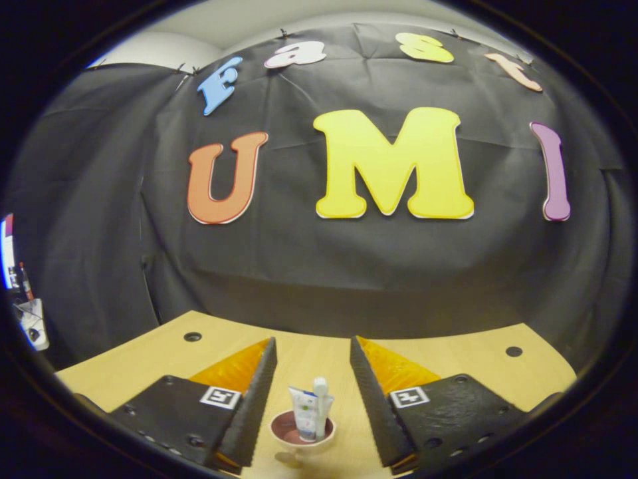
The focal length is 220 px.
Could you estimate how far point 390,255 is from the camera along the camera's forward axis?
42.8 cm

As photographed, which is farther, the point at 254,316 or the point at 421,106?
the point at 254,316

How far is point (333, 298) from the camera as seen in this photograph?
474 millimetres

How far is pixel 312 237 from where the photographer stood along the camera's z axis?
478 millimetres

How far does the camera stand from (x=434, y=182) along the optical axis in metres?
0.388

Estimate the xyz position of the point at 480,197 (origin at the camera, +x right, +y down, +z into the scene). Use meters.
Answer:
(0.348, -0.104, 0.352)

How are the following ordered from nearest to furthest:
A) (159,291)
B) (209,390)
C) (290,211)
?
(209,390), (290,211), (159,291)

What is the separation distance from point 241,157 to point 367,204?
378 millimetres

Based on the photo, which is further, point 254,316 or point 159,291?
point 159,291

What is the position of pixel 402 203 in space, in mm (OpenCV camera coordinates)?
(175, -87, 418)

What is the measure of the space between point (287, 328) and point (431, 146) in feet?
2.041

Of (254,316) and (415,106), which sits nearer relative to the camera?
(415,106)

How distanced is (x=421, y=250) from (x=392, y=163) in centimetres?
22.0

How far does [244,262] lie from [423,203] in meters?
0.453

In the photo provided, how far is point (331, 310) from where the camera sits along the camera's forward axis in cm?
48.2

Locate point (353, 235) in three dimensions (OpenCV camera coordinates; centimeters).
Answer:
(7.5, -0.9, 45.1)

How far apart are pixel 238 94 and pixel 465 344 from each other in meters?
1.118

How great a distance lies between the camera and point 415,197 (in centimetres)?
40.5

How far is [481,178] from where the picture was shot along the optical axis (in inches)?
13.62

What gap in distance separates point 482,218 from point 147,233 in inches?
41.18

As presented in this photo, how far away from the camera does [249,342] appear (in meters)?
0.473

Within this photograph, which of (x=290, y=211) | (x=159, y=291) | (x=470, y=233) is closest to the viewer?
(x=470, y=233)

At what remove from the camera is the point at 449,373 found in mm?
296
